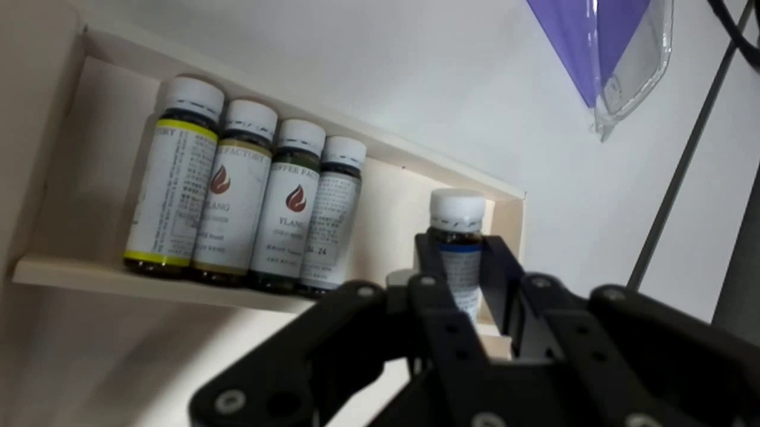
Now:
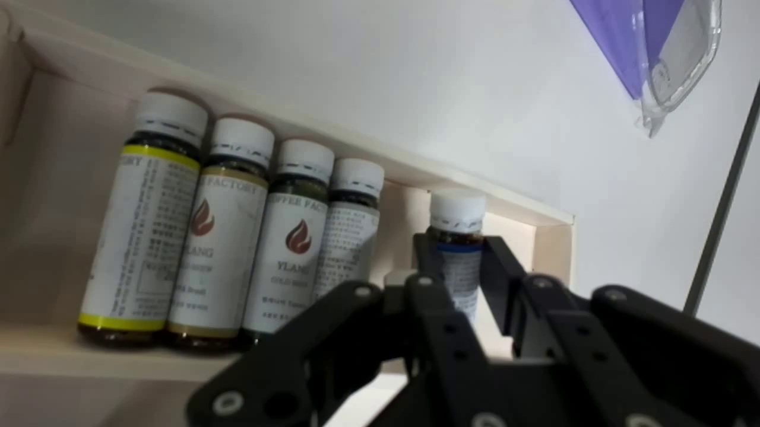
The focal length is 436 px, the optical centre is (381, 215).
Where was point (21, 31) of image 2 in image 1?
[85, 26]
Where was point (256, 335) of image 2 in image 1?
[260, 275]
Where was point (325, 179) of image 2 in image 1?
[318, 152]
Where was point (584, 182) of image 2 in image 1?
[539, 169]
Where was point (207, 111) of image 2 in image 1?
[224, 94]
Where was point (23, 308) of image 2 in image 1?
[77, 245]
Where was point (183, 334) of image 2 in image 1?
[204, 272]
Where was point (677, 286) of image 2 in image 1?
[619, 263]
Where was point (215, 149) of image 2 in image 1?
[230, 125]
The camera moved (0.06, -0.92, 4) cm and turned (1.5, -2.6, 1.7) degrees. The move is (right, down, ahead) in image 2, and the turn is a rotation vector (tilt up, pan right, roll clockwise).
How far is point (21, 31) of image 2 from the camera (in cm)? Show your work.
Match in image 1: (85, 26)
Lens distortion: small
Corrected for the turn = (85, 26) rotated by (-1.5, 2.6, -1.7) degrees = (111, 53)
Shift in x = 111 − 21 = 90 px
Pixels from centre = 111 − 381 = -270 px
Depth = (focal length × move right − pixels from centre × move ahead) / shift = (436 × 0.06 − (-270) × 4) / 90 = (26.16 − (-1080)) / 90 = 1106.16 / 90 = 12.3 cm
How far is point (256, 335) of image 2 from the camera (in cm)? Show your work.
Match in image 1: (260, 275)
Lens distortion: small
Corrected for the turn = (260, 275) rotated by (-1.5, 2.6, -1.7) degrees = (283, 289)
Shift in y = 289 − 335 = -46 px
Pixels from centre = 289 − 215 = 74 px
Depth = (focal length × move down − pixels from centre × move ahead) / shift = (436 × (-0.92) − 74 × 4) / (-46) = (-401.12 − 296) / (-46) = -697.12 / (-46) = 15.2 cm
